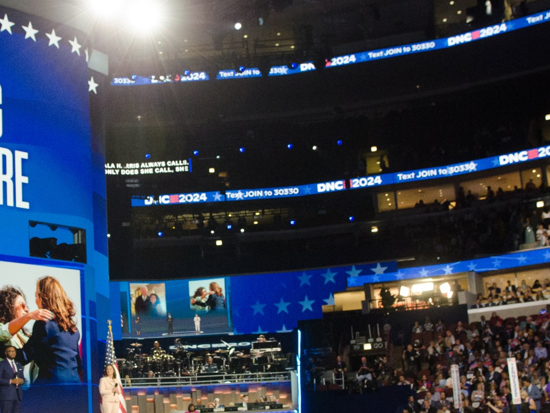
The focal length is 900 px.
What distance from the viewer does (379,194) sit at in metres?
44.5

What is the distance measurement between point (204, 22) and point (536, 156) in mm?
16675

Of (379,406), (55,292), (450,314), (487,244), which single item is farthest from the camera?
(487,244)

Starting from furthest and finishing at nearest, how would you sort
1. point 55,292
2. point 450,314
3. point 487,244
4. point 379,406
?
point 487,244
point 450,314
point 379,406
point 55,292

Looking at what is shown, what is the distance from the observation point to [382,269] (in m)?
37.6

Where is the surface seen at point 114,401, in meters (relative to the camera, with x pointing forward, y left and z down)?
(17.79, 3.24, 3.96)

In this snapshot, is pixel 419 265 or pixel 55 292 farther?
pixel 419 265

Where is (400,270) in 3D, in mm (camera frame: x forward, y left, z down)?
(38412, -5138, 2707)

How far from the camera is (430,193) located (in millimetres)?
44524

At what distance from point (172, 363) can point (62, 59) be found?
11.8 m

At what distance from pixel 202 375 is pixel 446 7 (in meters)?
22.4

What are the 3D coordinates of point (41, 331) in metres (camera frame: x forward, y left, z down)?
(18.32, 4.90, 2.61)

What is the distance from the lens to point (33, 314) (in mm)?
18256

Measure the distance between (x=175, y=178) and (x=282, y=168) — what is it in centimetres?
477

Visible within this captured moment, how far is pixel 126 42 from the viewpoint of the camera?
91.2ft

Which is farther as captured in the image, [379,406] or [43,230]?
[379,406]

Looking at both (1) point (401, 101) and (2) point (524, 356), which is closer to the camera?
(2) point (524, 356)

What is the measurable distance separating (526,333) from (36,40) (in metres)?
17.6

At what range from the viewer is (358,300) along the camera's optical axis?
130 ft

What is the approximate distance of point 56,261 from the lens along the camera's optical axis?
62.6 ft

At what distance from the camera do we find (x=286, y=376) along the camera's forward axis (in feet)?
84.5

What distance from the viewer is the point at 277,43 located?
126ft

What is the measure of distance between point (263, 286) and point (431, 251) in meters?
6.87
